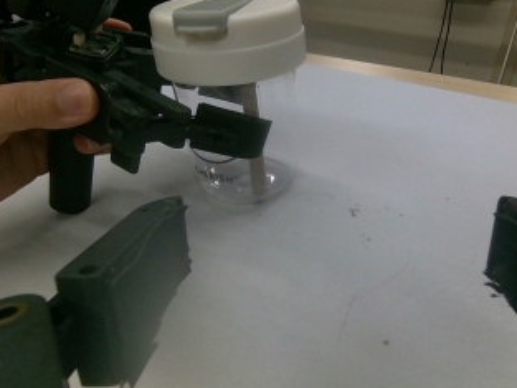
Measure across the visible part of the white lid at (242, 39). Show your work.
Actual span ~ 7.5 cm
Edges: (153, 42), (305, 37)
Apparent span = sqrt((305 - 153)**2 + (42 - 37)**2) = 152 px
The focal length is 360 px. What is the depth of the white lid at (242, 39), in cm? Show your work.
Distance = focal length * actual span / apparent span = 360 * 7.5 / 152 = 17.8 cm
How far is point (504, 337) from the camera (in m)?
0.158
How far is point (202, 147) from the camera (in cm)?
18.3
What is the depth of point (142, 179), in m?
0.264
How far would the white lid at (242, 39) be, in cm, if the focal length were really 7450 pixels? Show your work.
Distance = focal length * actual span / apparent span = 7450 * 7.5 / 152 = 367.6 cm
